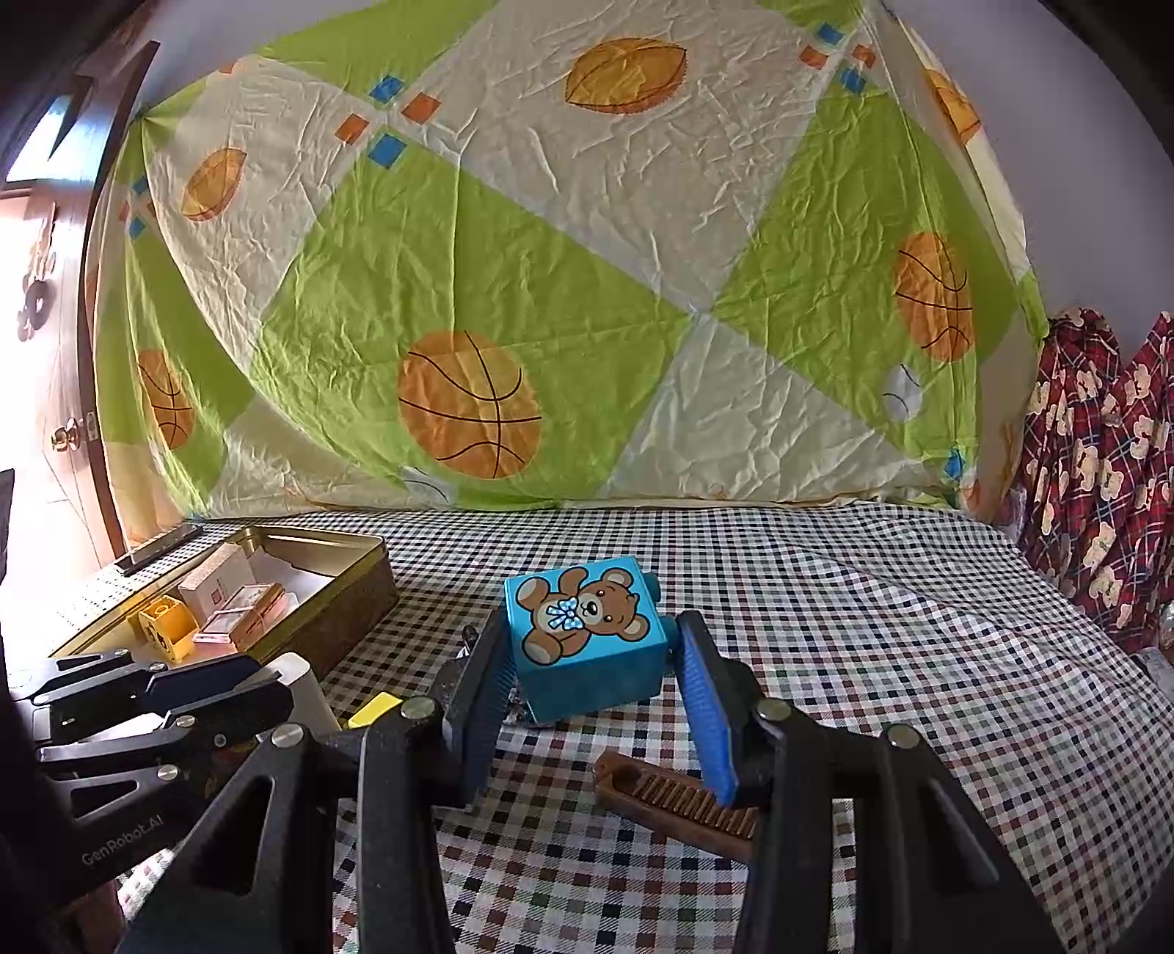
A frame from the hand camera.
Please check if the blue teddy-bear block @ (x=588, y=637)'s width goes beyond 2 centimetres. Answer yes or no. Answer: Yes
Quick one: depth of the blue teddy-bear block @ (x=588, y=637)? Answer: 10.6 centimetres
Please report the distance between the lens and the checked cloth @ (x=870, y=614). Answer: 28.3 centimetres
